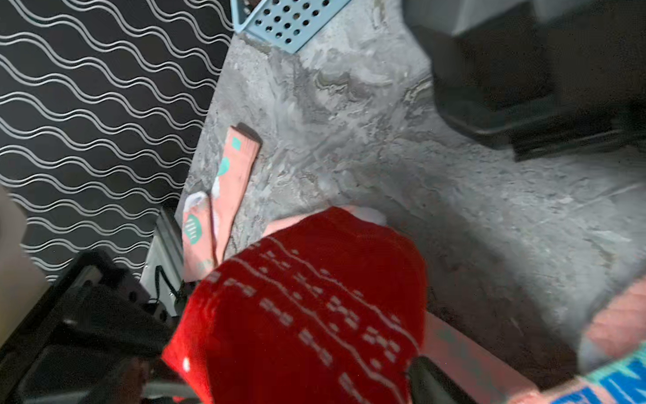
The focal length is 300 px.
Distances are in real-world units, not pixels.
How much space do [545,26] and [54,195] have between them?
0.697 metres

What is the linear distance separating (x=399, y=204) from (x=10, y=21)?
0.570 meters

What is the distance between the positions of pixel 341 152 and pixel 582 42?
0.244 m

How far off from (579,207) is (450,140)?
88 millimetres

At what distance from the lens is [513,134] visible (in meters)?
0.133

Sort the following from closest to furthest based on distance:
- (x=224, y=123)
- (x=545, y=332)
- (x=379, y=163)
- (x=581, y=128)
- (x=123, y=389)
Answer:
(x=123, y=389), (x=581, y=128), (x=545, y=332), (x=379, y=163), (x=224, y=123)

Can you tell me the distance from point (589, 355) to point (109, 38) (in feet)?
2.159

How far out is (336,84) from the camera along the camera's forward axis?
341mm

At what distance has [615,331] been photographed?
18.2 cm

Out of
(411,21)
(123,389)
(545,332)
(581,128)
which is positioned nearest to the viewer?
(123,389)

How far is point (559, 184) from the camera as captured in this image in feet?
0.693

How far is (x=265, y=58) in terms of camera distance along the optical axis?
17.48 inches

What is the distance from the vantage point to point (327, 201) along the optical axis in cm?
33.0

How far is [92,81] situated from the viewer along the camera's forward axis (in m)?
0.460

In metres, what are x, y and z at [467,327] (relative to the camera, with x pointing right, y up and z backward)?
(0.101, -0.084, -0.231)

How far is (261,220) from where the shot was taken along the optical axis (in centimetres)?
40.3

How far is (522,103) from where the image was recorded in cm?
12.4

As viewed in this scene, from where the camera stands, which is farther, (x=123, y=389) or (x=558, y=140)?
(x=558, y=140)

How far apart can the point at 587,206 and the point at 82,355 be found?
27.6 cm

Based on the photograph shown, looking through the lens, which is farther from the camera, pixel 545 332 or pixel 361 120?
pixel 361 120

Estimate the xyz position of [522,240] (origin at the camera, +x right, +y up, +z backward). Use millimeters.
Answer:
(128, -24, -219)

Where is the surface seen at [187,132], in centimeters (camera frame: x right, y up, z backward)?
(-29.5, 14.0, -61.3)

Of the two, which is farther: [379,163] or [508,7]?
[379,163]
